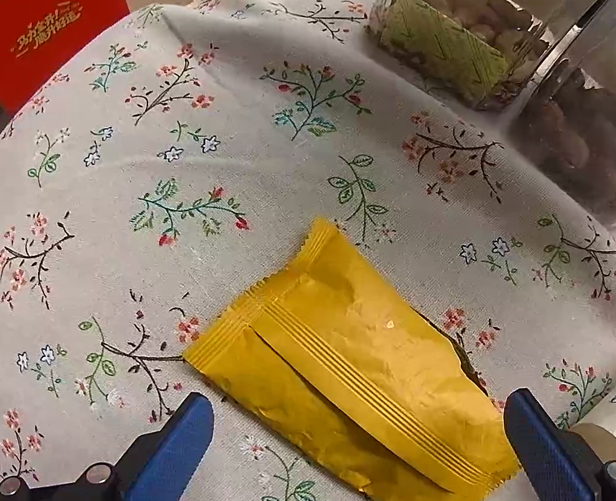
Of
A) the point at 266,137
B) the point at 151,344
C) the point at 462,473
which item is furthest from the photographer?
the point at 266,137

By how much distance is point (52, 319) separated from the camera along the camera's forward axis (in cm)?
13.6

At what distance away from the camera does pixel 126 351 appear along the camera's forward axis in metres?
0.134

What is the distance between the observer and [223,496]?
0.391ft

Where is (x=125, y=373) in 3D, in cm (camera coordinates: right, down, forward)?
(-7.7, 4.7, 13.1)

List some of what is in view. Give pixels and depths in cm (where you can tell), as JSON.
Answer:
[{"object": "crumpled yellow wrapper", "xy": [355, 378], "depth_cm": 11.8}, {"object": "floral tablecloth", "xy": [129, 169], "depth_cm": 15.7}, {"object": "red box", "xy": [40, 15]}]

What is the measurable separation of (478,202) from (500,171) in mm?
18

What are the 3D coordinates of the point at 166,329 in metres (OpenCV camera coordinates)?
(-0.058, 0.030, 0.137)

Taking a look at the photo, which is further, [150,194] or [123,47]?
[123,47]

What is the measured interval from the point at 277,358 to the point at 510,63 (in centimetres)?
17.1

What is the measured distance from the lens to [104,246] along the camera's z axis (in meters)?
0.146

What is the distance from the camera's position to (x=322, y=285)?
0.434ft

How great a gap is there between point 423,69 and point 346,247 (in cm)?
11.2

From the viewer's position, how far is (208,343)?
0.423 ft

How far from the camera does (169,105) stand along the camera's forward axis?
16.8 cm

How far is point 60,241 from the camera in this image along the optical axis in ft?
0.480

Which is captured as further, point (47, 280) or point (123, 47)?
point (123, 47)

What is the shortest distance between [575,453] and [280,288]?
4.28 inches
